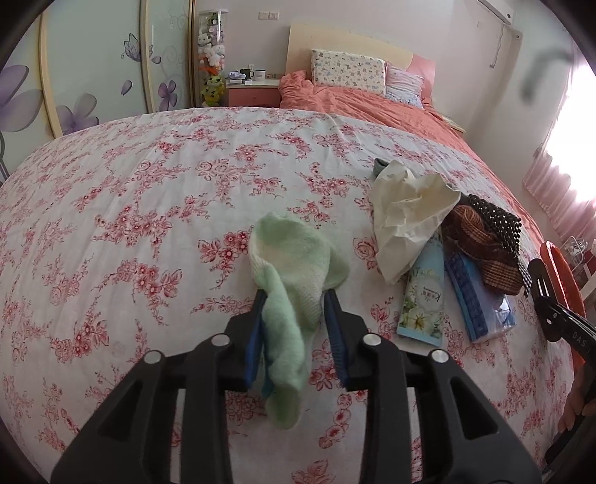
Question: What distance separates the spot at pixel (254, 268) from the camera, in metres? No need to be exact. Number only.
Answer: 0.13

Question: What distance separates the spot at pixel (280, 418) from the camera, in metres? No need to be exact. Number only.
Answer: 0.08

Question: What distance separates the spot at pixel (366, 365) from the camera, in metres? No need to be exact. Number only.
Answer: 0.07

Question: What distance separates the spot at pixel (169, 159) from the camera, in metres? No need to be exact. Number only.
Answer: 0.21

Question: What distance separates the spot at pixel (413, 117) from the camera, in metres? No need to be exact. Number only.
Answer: 1.39

